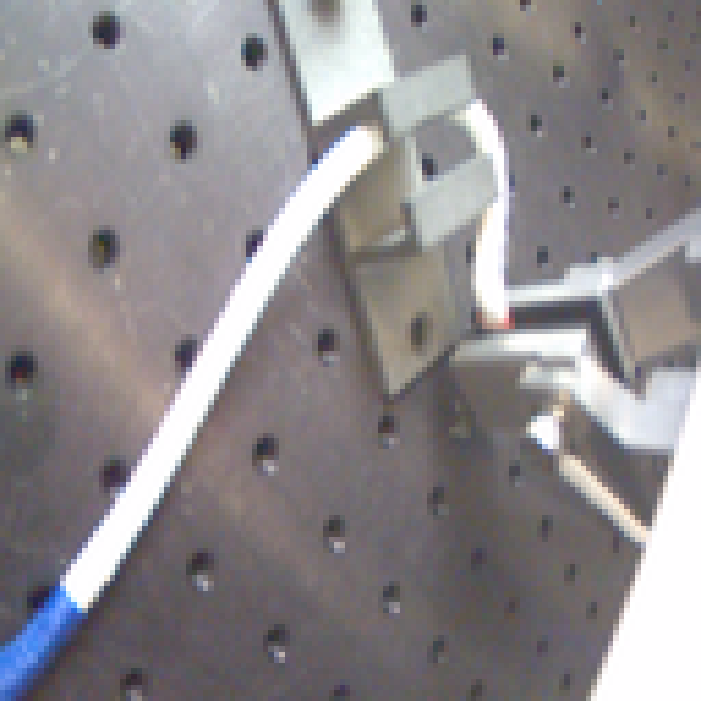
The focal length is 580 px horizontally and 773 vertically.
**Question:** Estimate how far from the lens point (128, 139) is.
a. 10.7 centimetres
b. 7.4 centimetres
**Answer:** a

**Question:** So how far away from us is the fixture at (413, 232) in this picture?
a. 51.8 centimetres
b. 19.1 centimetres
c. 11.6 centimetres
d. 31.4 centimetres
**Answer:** c

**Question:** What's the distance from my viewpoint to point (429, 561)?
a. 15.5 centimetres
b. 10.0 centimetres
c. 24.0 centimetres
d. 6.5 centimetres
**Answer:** a

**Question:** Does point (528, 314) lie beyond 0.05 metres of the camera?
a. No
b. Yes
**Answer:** b

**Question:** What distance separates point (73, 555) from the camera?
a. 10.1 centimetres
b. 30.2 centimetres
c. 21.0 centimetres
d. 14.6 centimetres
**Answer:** a

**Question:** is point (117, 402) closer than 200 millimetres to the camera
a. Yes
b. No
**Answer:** a

